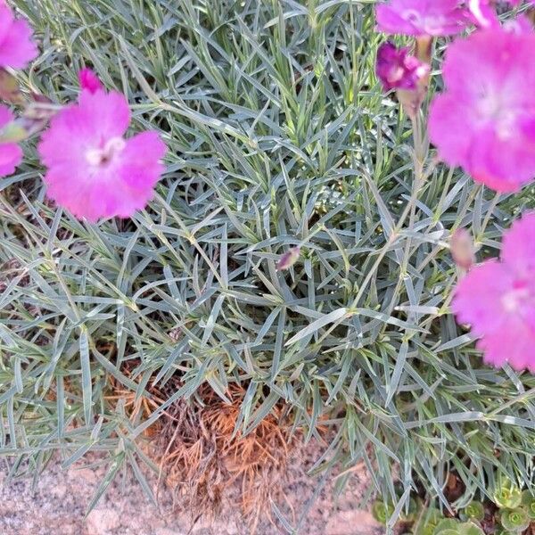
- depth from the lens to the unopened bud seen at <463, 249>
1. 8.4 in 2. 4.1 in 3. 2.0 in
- 1. 8.4 in
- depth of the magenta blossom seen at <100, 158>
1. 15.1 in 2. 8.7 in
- 2. 8.7 in
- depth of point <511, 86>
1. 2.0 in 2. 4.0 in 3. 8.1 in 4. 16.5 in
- 3. 8.1 in
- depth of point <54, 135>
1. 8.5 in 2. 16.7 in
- 1. 8.5 in
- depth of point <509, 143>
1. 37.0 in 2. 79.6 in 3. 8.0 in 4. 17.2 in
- 3. 8.0 in
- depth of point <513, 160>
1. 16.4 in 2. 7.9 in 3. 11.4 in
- 2. 7.9 in
